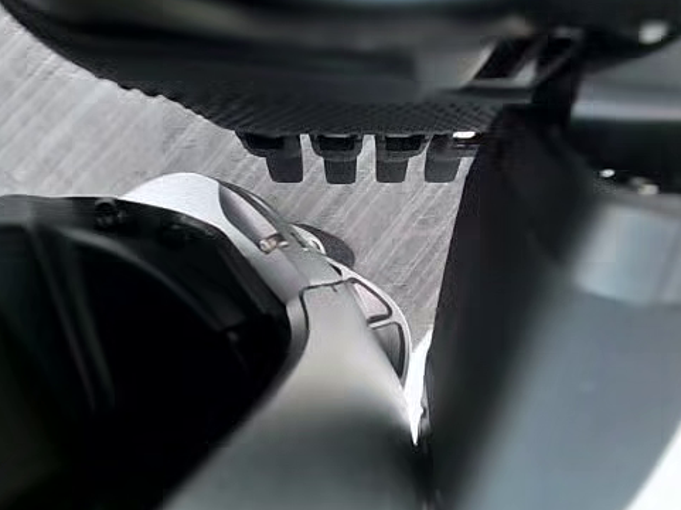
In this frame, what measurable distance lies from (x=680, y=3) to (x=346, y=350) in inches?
3.25

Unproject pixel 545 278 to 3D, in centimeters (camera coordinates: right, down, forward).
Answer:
(2.5, 0.3, 4.9)

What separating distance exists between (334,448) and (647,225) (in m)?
0.06

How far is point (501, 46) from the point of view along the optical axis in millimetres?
50

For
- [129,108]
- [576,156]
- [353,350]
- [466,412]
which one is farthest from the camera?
[129,108]

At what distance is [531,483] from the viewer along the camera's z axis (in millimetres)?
62

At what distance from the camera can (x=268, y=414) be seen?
73mm

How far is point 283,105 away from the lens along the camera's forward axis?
70mm

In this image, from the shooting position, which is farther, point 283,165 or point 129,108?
point 129,108

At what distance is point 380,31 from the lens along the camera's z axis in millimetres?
49

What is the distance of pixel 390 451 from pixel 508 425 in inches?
1.29

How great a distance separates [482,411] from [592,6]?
0.05 metres

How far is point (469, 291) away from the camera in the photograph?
2.61 inches

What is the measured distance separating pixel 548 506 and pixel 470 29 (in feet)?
0.23

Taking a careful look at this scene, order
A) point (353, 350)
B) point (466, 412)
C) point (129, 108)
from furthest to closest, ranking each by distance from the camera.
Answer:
1. point (129, 108)
2. point (353, 350)
3. point (466, 412)

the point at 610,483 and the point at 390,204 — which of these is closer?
the point at 610,483

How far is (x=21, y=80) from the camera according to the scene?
0.60 m

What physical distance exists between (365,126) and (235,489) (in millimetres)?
62

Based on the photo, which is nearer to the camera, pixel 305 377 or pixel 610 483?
pixel 610 483

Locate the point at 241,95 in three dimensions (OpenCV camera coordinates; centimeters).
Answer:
(-1.5, -2.4, 6.6)

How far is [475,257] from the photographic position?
6.5 cm

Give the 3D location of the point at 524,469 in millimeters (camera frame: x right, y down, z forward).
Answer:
(28, 32, 62)

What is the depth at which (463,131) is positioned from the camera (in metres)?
0.07
